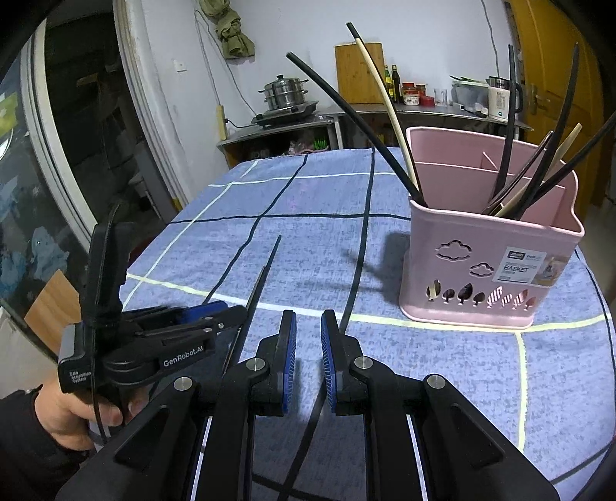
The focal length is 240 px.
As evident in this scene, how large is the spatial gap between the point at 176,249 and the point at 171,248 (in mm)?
16

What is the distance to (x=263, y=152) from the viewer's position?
1.41 meters

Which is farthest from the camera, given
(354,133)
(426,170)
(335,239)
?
(354,133)

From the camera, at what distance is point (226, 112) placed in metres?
1.28

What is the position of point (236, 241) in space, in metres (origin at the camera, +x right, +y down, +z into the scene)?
(-0.103, -0.027, 0.339)

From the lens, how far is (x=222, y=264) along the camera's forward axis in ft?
1.01

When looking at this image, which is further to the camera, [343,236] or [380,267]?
[343,236]

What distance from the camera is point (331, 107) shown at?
48.02 inches

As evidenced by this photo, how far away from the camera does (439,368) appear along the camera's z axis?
14.9cm

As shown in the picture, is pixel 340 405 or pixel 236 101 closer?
pixel 340 405

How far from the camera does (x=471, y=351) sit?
0.15 m

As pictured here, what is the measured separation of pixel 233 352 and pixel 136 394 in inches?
3.99

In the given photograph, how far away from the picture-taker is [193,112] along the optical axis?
1.05 metres

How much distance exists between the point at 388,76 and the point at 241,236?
145.4cm

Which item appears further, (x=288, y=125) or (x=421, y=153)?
(x=288, y=125)

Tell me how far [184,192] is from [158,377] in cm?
135.7

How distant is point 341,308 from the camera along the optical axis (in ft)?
0.71

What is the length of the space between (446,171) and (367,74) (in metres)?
1.48

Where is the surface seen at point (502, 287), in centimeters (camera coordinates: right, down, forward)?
(15.1, 2.2, 13.5)

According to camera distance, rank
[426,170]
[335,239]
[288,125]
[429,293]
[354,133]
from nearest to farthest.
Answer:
[426,170] → [429,293] → [335,239] → [288,125] → [354,133]

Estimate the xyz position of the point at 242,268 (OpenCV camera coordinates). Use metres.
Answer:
(-0.079, 0.012, 0.291)

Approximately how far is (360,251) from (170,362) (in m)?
0.22

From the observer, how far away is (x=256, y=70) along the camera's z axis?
1288 mm
